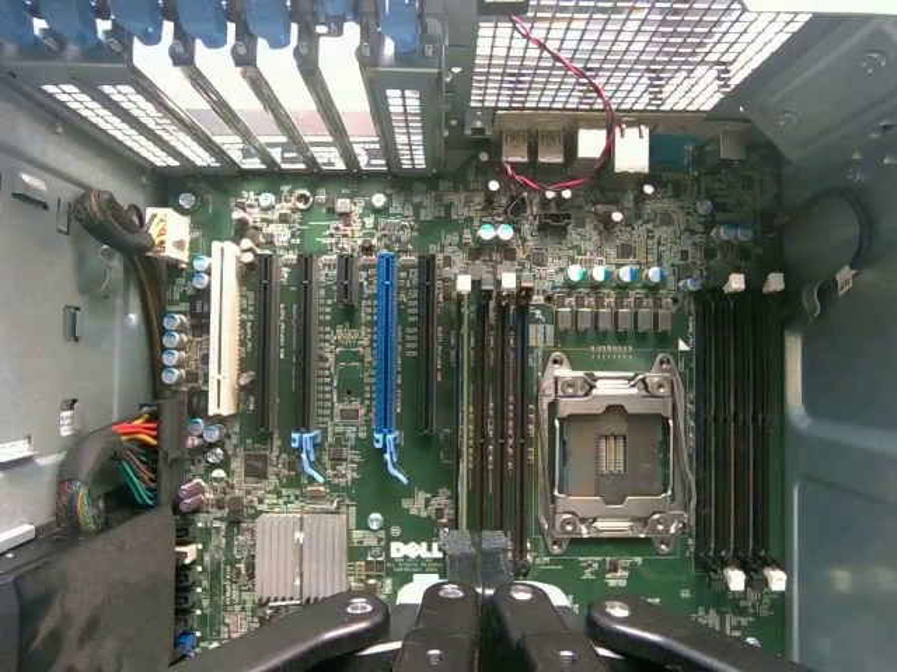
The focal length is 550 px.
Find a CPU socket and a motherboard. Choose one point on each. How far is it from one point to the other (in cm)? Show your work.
CPU socket: at (611, 461), depth ≈ 28.3 cm
Motherboard: at (418, 363), depth ≈ 28.1 cm
Gap in the image plane ≈ 11.1 cm
Depth gap = 28.3 - 28.1 = 0.2 cm
Distance = √(gap in the image plane² + depth gap²) = √(11.1² + 0.2²) = 11.1 cm
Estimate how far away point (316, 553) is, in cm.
27.4
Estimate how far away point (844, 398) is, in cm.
25.0
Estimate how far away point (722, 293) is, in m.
0.277
